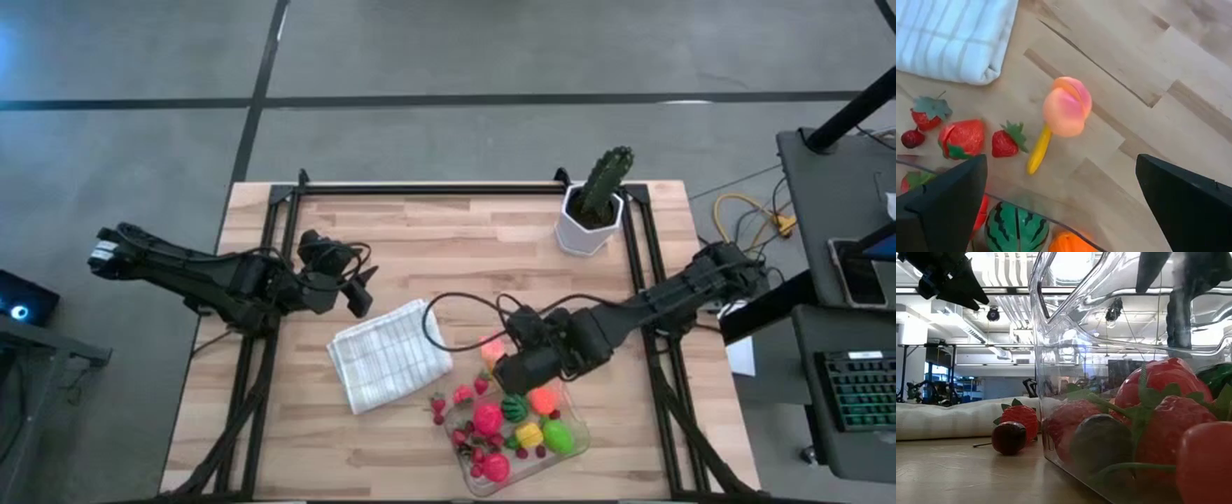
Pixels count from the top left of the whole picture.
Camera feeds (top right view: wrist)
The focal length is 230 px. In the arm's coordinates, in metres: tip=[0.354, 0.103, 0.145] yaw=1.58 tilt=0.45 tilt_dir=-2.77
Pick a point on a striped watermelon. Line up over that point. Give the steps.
Striped watermelon: at (1016, 227)
Spot straight below the gripper: (1079, 149)
Gap right in the picture ≈ -0.054 m
Gap up in the picture ≈ -0.066 m
Picture right, in the arm's axes = (cos(yaw), sin(yaw)) = (cos(1.58), sin(1.58)) = (-0.009, 1.000)
Picture up, in the arm's axes = (-sin(yaw), cos(yaw)) = (-1.000, -0.009)
Move = gap right × picture right + gap up × picture up = -0.054 × (-0.009, 1.000) + (-0.066) × (-1.000, -0.009) = (0.066, -0.053) m
Goal = tip + move = (0.354, 0.103) + (0.066, -0.053) = (0.420, 0.050) m
Distance to move = √(0.066² + (-0.053)²) = 0.085 m
Lined up before moving (within 0.02 m)? 0.085 ≥ 0.02, so no
